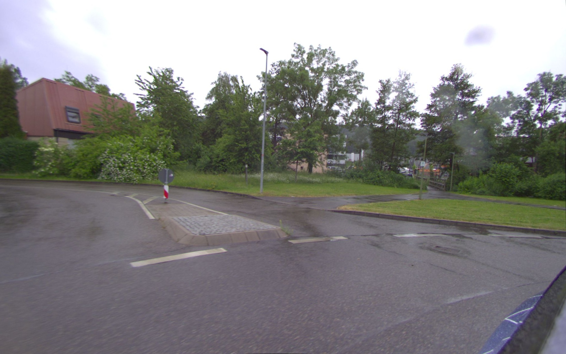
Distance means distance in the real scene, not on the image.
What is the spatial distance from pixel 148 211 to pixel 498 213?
1327 centimetres

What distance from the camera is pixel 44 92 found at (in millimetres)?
24998

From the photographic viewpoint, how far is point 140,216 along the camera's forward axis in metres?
8.38

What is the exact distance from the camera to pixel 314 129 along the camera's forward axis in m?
28.6

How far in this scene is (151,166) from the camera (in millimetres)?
21419

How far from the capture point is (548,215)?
472 inches

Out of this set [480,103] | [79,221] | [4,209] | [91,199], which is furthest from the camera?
[480,103]

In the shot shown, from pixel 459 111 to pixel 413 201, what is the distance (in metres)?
29.3

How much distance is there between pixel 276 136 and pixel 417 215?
132 ft

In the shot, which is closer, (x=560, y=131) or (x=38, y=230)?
(x=38, y=230)

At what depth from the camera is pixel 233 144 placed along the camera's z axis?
2181 cm

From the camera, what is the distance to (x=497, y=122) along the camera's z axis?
101 ft

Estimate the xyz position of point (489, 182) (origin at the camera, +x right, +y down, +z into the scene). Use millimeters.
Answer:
(19102, 761, 26568)

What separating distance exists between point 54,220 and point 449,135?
44.7 metres

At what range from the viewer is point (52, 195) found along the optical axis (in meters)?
12.8

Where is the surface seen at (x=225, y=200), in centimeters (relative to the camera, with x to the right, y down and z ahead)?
(-246, 119, 1328)

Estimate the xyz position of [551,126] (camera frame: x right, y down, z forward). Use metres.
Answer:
(35.13, -5.79, 37.78)

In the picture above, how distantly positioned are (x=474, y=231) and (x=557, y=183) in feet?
74.3

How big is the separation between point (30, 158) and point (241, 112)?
15.6 metres

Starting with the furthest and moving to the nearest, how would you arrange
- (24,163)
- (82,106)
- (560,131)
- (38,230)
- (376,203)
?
(560,131), (82,106), (24,163), (376,203), (38,230)

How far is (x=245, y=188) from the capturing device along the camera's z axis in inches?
749

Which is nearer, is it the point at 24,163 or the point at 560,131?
the point at 24,163

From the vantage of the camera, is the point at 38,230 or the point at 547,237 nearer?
the point at 38,230
